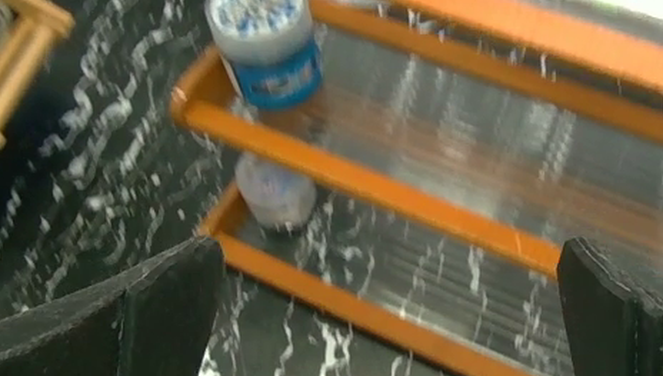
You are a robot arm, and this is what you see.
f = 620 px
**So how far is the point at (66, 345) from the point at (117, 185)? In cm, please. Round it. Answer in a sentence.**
The straight-line distance between the point at (66, 345) and the point at (117, 185) is 56 cm.

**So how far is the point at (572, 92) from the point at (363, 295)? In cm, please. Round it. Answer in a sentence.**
The straight-line distance between the point at (572, 92) and the point at (363, 295) is 24 cm.

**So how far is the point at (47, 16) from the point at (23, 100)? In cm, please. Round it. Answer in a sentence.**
The straight-line distance between the point at (47, 16) and the point at (23, 100) is 21 cm.

